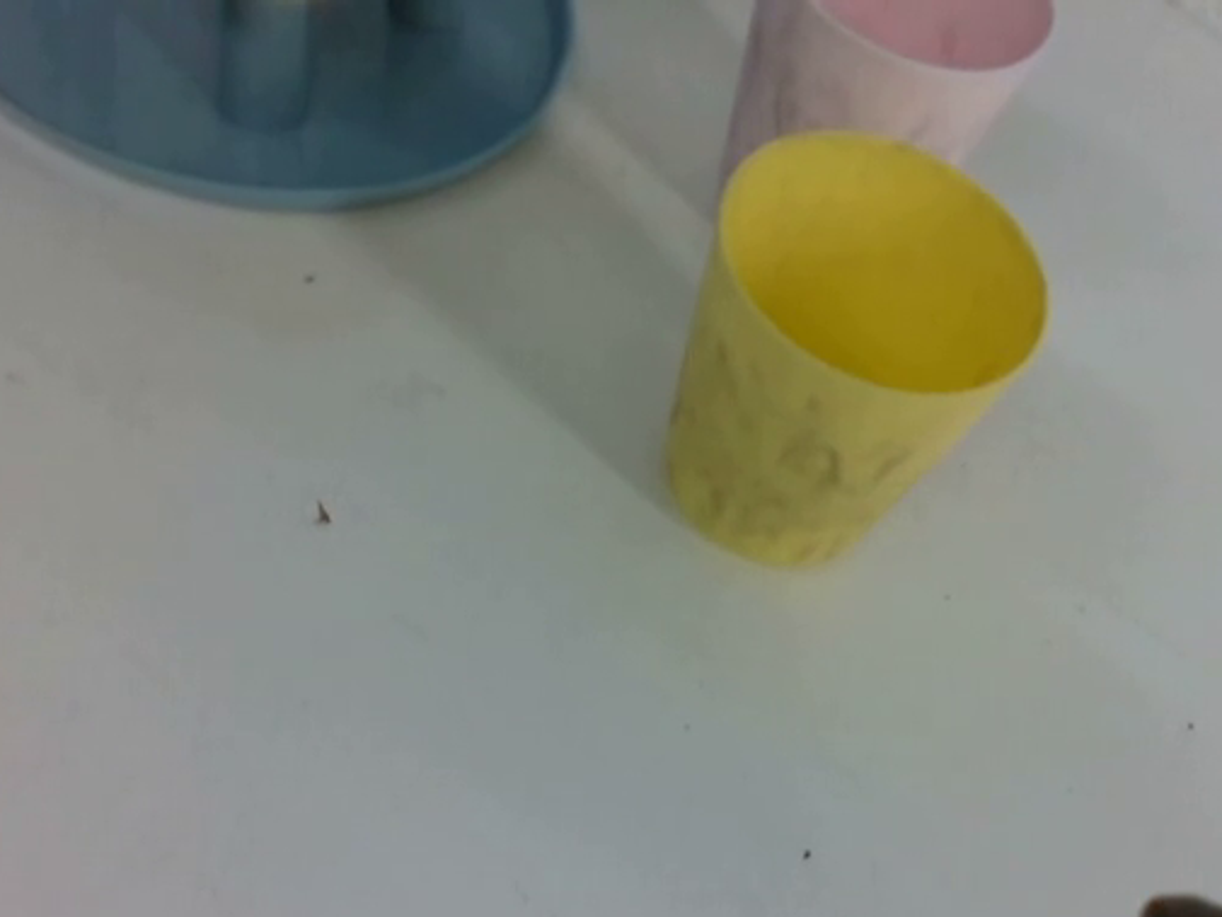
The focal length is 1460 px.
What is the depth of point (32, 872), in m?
0.29
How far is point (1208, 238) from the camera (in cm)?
49.9
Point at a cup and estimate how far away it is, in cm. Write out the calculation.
Position in the image: (872, 301)
Opposite edges: (813, 563), (911, 146)
Apparent size = √((911 - 813)² + (563 - 146)²) = 428 px
Physical size ≈ 10.1 cm
Depth = focal length × physical size / apparent size = 1460 × 10.1 / 428 = 34.5 cm
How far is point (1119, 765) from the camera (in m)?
0.37
